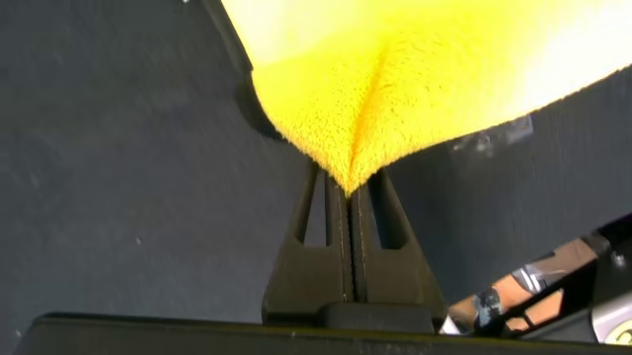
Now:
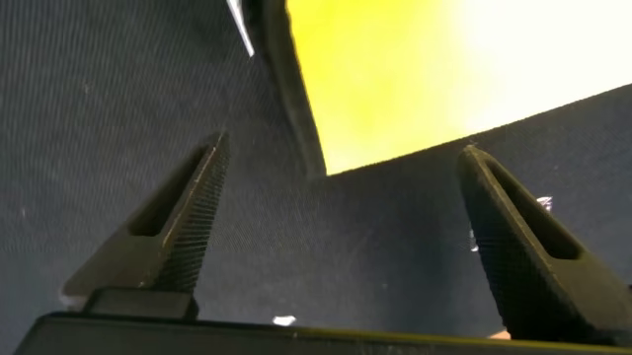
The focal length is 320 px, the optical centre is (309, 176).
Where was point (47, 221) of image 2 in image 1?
[55, 190]
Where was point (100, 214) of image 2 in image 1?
[96, 178]
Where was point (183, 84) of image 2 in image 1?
[137, 46]
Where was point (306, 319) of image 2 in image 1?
hidden
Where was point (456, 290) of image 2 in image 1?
[453, 222]
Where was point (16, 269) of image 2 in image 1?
[40, 238]
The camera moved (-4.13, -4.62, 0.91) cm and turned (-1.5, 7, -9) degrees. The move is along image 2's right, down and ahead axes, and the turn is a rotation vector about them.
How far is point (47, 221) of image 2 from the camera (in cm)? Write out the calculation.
Same point in image 1: (55, 190)
Lens distortion: small
Without the rotation = (55, 190) rotated by (1.5, -7, 9) degrees = (-14, 135)
Parallax in y = 135 - 221 = -86 px
Pixels from centre = 135 - 176 = -41 px
Depth = (focal length * move down - pixels from centre * move ahead) / parallax = (320 * (-4.62) - (-41) * 0.91) / (-86) = (-1478.4 - (-37.31)) / (-86) = -1441.09 / (-86) = 16.8 cm
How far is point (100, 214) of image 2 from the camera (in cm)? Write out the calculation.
Same point in image 1: (96, 178)
Lens distortion: small
Without the rotation = (96, 178) rotated by (1.5, -7, 9) degrees = (37, 130)
Parallax in y = 130 - 214 = -84 px
Pixels from centre = 130 - 176 = -46 px
Depth = (focal length * move down - pixels from centre * move ahead) / parallax = (320 * (-4.62) - (-46) * 0.91) / (-84) = (-1478.4 - (-41.86)) / (-84) = -1436.54 / (-84) = 17.1 cm
